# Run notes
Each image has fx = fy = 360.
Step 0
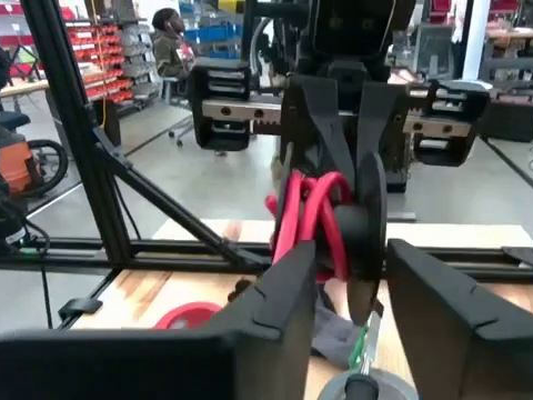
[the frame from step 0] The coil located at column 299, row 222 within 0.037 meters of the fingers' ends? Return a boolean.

True

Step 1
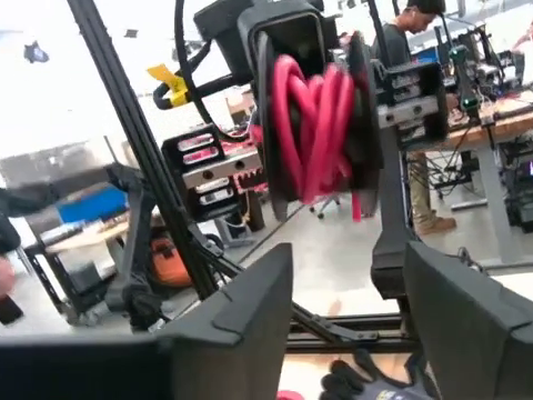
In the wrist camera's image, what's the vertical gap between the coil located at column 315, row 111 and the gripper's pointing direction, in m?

up: 0.040

